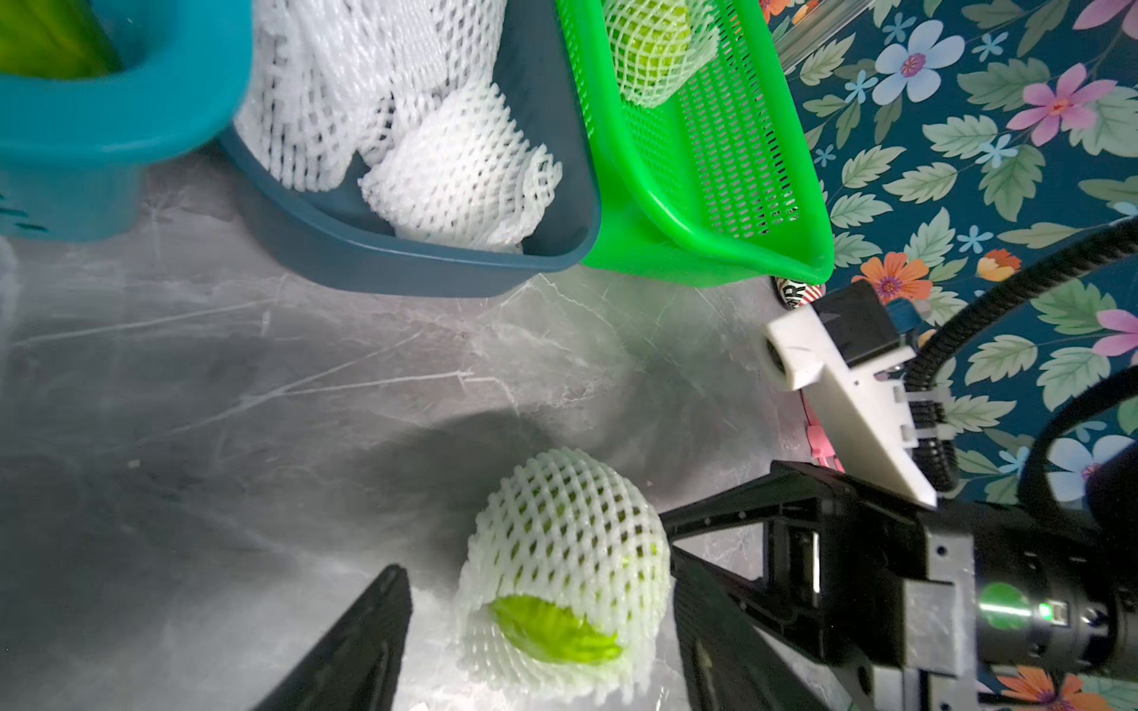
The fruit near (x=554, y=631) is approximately 0.8in in width.
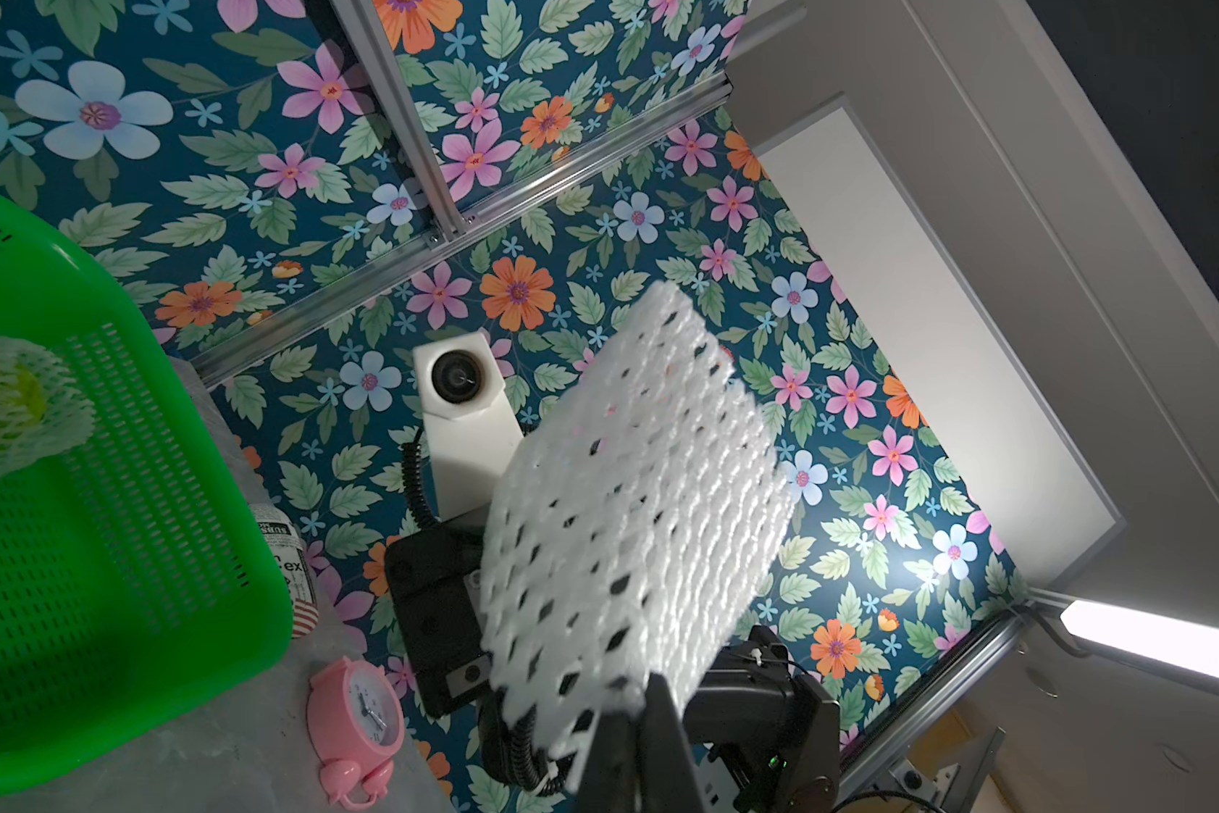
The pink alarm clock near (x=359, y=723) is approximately 4.1in in width.
